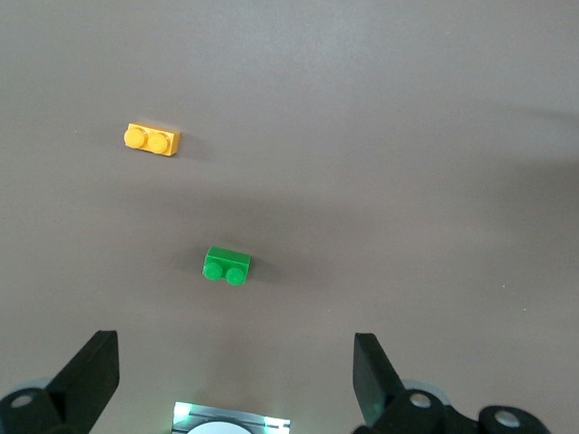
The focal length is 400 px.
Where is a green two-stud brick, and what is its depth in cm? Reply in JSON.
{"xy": [227, 267], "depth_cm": 56.4}
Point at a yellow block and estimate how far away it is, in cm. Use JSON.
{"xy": [153, 138], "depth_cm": 52.6}
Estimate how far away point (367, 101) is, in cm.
55.2
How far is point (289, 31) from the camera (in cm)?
53.5
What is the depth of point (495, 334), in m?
0.62
